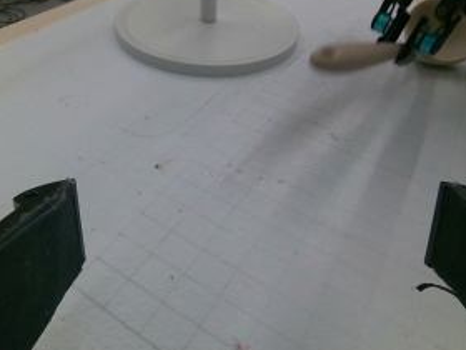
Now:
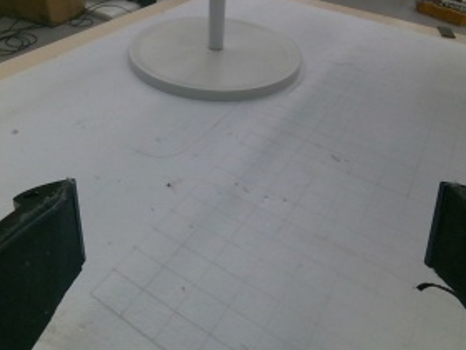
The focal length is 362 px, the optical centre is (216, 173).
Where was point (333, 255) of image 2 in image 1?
[331, 240]
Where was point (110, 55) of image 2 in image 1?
[96, 28]
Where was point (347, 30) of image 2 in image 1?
[346, 2]
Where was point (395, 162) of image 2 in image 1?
[397, 141]
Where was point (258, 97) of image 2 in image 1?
[253, 72]
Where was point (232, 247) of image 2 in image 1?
[224, 232]
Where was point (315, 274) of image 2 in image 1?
[312, 260]
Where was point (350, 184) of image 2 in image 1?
[349, 164]
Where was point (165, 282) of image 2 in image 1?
[152, 271]
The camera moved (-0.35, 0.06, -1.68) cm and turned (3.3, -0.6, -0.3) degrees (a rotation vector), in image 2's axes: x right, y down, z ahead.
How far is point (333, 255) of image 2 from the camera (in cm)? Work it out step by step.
Same point in image 1: (331, 240)
Lens distortion: small
Without the rotation = (331, 240) rotated by (-3.3, 0.6, 0.3) degrees = (336, 263)
Shift in y = 263 − 255 = 8 px, too small to triangulate
Estimated depth ≈ 23.6 cm
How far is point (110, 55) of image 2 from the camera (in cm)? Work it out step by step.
Same point in image 1: (96, 28)
Lens distortion: small
Without the rotation = (96, 28) rotated by (-3.3, 0.6, 0.3) degrees = (103, 52)
Shift in x = 103 − 110 = -7 px, too small to triangulate
Estimated depth ≈ 45.2 cm
